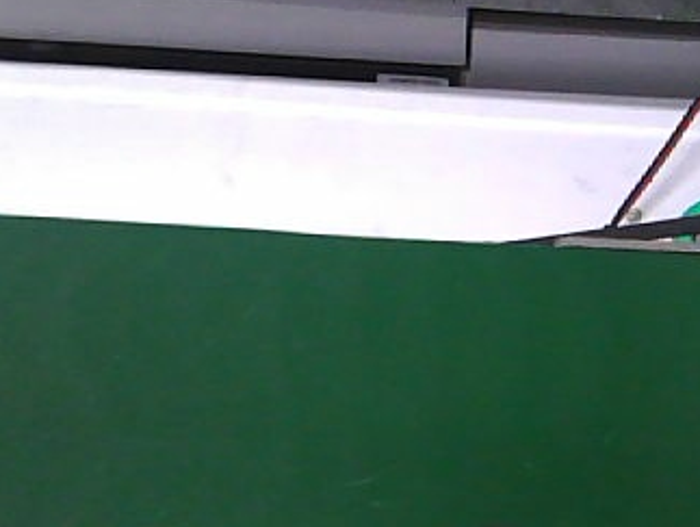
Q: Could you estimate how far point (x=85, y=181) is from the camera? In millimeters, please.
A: Approximately 519 mm.
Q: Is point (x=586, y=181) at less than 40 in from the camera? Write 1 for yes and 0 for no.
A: 1
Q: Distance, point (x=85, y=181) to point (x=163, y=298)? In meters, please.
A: Just about 0.162 m.
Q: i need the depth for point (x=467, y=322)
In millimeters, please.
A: It's roughly 364 mm from the lens.
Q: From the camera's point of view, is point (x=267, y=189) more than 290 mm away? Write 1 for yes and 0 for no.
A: 1
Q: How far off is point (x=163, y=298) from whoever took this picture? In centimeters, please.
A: Its depth is about 37.6 cm.
